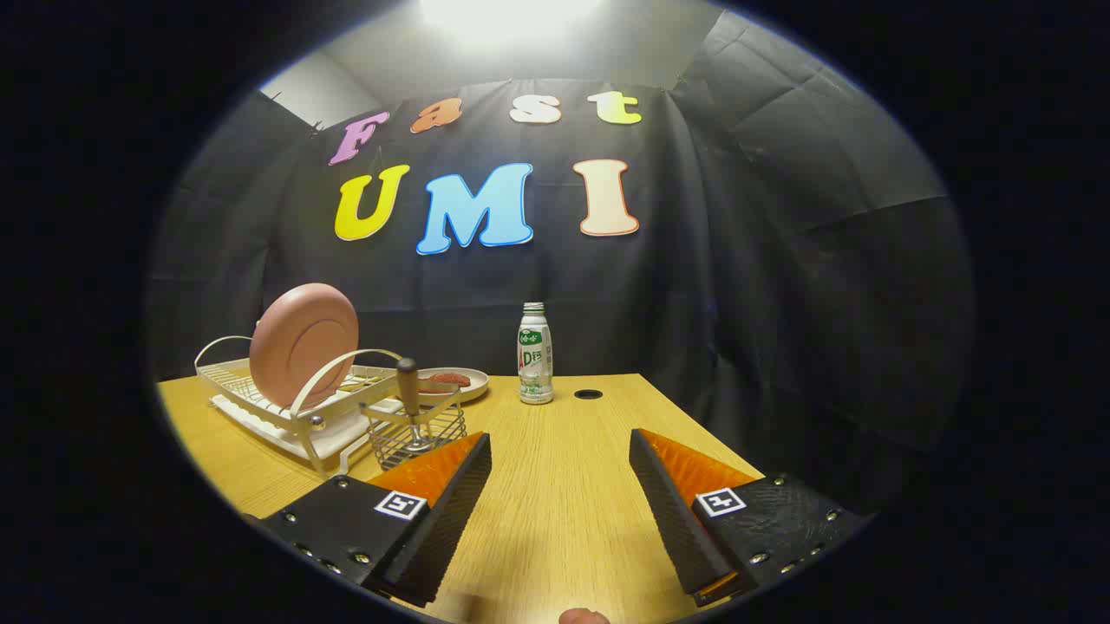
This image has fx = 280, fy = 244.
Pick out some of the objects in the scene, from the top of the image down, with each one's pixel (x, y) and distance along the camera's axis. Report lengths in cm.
colorful letter: [500, 197], 69.9 cm
colorful letter: [607, 212], 69.7 cm
colorful letter: [348, 226], 70.4 cm
white bottle: [534, 356], 45.2 cm

